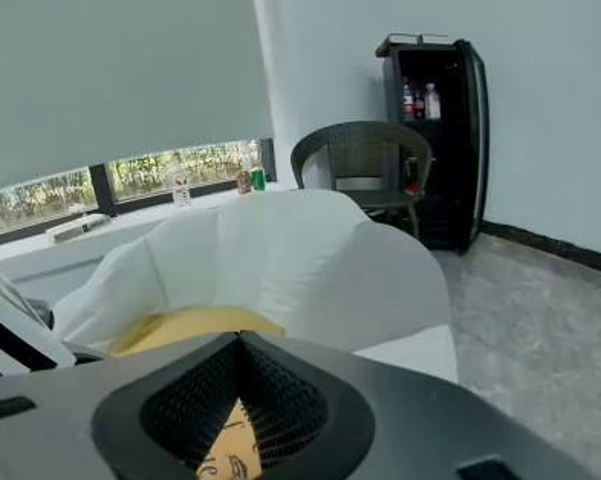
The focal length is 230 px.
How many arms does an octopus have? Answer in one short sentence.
An octopus has eight arms.
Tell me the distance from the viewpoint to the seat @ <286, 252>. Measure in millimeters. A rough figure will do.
579 mm
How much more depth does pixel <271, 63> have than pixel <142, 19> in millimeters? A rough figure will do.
393 mm
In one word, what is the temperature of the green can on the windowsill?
Unknown
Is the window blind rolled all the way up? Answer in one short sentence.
No, the blind is pulled down over most of the window.
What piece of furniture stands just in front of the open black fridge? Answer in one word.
Chair
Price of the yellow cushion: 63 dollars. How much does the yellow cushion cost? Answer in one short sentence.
The yellow cushion costs 63 dollars.
